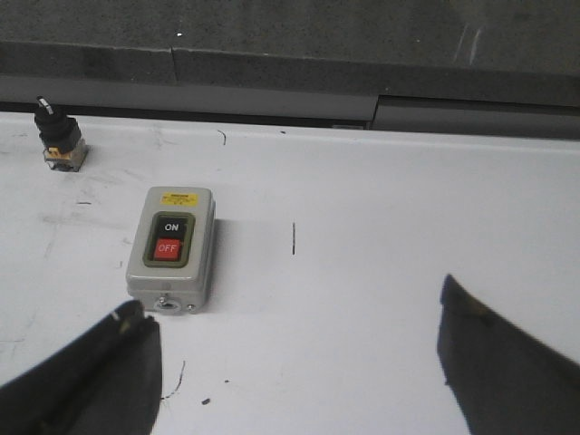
What's the distance from my viewpoint to the point at x=536, y=215?
Options: 0.94 m | 0.46 m | 0.23 m | 0.11 m
=> 0.46 m
What's the distance from my viewpoint to the point at x=188, y=220?
Options: 0.53 m | 0.36 m
=> 0.36 m
What's the distance from my viewpoint to the point at x=295, y=336?
Options: 0.24 m | 0.36 m
=> 0.36 m
What's the distance from my viewpoint to the point at x=172, y=109?
Options: 0.96 m | 0.29 m | 0.53 m
=> 0.53 m
What's the distance from my viewpoint to the point at x=91, y=164?
Options: 0.24 m | 0.47 m
=> 0.47 m
What's the distance from my viewpoint to the point at x=92, y=240?
Options: 0.25 m | 0.15 m | 0.68 m | 0.41 m
=> 0.41 m
Where along the depth axis is the point at x=556, y=396, counting from the camera?
Options: 0.10 m | 0.07 m | 0.05 m | 0.03 m
=> 0.07 m
